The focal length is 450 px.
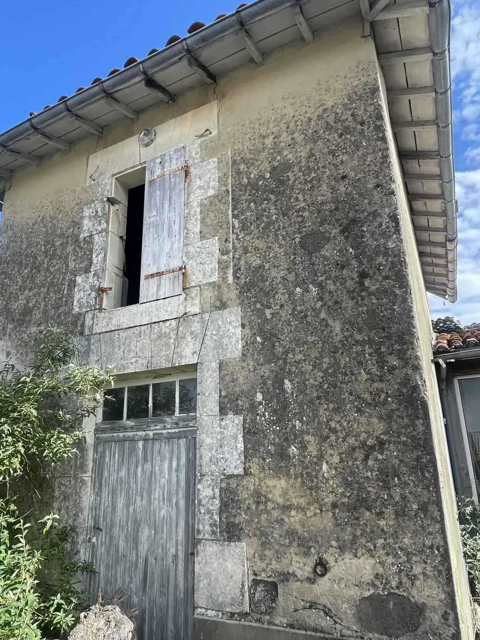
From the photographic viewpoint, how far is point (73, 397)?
13.4ft

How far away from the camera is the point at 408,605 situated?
8.31 feet

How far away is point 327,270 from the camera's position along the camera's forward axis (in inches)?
131

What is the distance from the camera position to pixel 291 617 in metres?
2.79

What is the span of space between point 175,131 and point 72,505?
3.65 metres

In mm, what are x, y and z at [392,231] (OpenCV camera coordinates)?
(1059, -613, 3187)

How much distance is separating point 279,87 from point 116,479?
3.69 m

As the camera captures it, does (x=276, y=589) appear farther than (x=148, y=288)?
No

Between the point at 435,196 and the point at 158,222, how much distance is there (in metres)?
3.42

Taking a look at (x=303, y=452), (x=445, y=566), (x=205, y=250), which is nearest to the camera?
(x=445, y=566)

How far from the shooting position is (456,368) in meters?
5.20

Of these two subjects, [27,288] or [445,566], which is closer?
[445,566]

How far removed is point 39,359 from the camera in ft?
13.6

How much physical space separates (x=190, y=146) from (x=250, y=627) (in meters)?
4.00

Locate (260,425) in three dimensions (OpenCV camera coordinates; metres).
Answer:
(0.15, 0.76, 3.24)

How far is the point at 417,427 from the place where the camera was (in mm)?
2768

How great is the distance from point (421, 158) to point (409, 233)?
1203 millimetres

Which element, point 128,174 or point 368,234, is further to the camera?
point 128,174

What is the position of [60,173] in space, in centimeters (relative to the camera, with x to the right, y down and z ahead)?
(-210, -170, 530)

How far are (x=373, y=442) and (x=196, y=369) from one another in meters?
1.59

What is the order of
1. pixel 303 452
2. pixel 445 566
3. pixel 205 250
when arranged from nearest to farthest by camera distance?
pixel 445 566, pixel 303 452, pixel 205 250

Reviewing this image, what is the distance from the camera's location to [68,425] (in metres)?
4.03

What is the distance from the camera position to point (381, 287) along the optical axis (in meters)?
3.11
